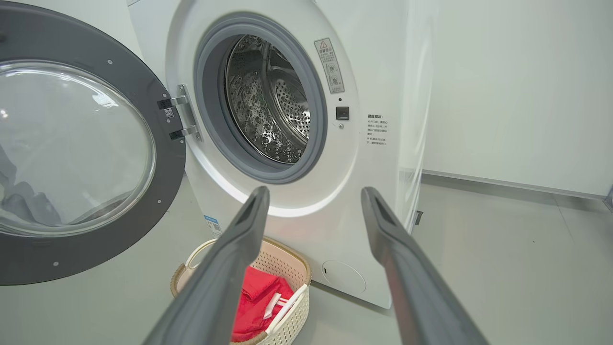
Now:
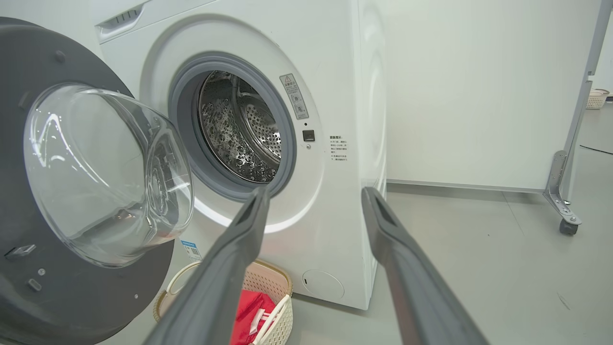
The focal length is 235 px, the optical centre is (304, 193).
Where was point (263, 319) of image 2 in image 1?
[279, 304]
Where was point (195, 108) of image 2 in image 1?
[222, 78]
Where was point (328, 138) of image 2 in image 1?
[366, 117]
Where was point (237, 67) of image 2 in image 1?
[269, 32]
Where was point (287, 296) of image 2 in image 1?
[305, 285]
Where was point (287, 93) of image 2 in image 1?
[321, 62]
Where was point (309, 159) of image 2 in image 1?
[341, 140]
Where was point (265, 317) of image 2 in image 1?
[281, 302]
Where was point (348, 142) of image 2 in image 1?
[389, 123]
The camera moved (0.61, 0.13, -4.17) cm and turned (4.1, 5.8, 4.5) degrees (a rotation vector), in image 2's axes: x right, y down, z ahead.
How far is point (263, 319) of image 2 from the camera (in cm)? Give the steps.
Match in image 1: (279, 304)
Lens distortion: small
Without the rotation = (279, 304) rotated by (-4.1, -5.8, -4.5) degrees = (263, 330)
Shift in y = 330 − 319 = 11 px
Pixels from centre = 330 − 193 = 137 px
Depth = (focal length × move down − pixels from centre × move ahead) ÷ shift = (235 × 0.13 − 137 × (-4.17)) ÷ 11 = (30.55 − (-571.29)) ÷ 11 = 601.84 ÷ 11 = 54.7 cm
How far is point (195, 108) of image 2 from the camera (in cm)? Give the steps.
Match in image 1: (222, 78)
Lens distortion: small
Without the rotation = (222, 78) rotated by (-4.1, -5.8, -4.5) degrees = (189, 101)
Shift in y = 101 − 108 = -7 px, too small to triangulate
Estimated depth ≈ 57.0 cm
